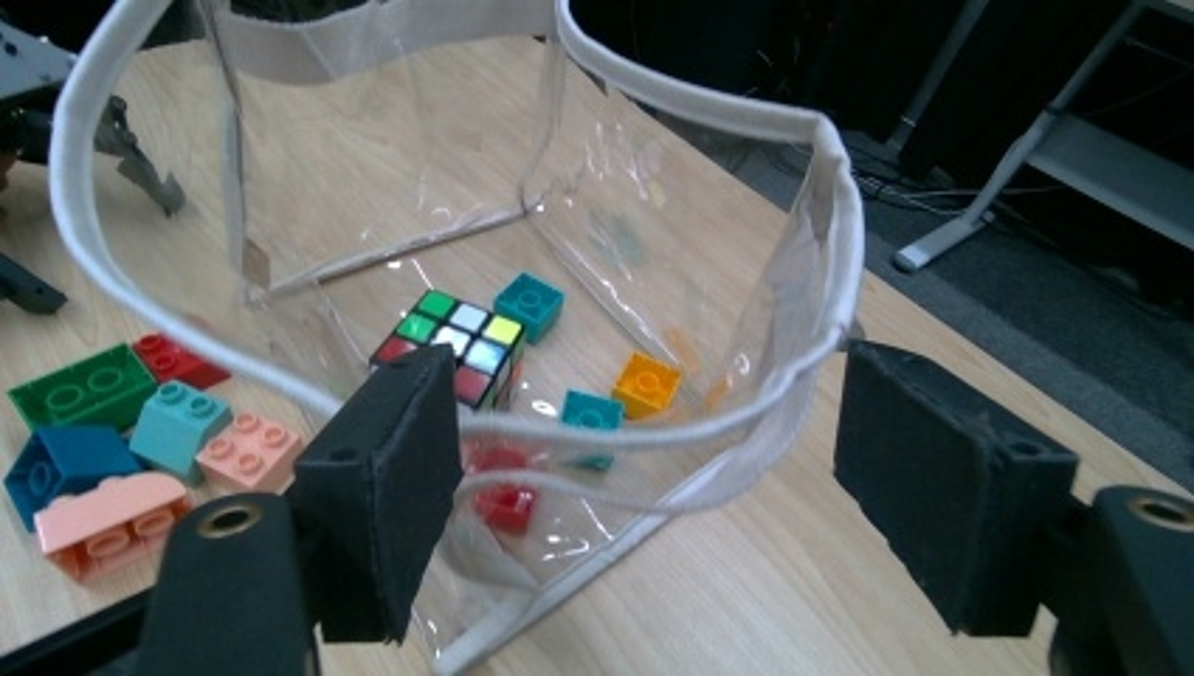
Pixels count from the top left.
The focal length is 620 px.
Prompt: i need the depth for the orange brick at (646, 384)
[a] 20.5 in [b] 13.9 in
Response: b

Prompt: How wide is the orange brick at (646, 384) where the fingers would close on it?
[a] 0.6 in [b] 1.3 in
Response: b

